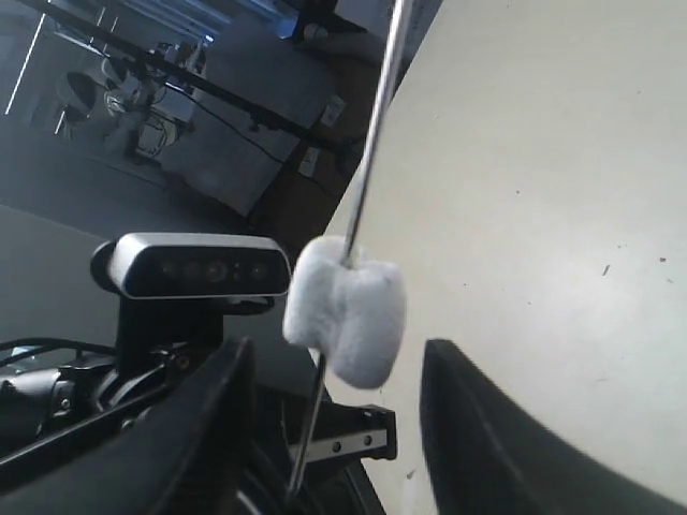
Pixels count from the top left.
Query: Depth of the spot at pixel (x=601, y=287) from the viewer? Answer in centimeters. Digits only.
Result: 40.0
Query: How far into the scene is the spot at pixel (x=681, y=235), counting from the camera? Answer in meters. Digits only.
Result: 0.360
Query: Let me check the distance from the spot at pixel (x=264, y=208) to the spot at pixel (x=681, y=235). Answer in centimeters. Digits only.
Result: 165.4
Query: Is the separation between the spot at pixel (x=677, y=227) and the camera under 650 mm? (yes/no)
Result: yes
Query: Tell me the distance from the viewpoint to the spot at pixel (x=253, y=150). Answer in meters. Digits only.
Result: 1.884
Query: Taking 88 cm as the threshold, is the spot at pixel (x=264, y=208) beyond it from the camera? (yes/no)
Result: yes
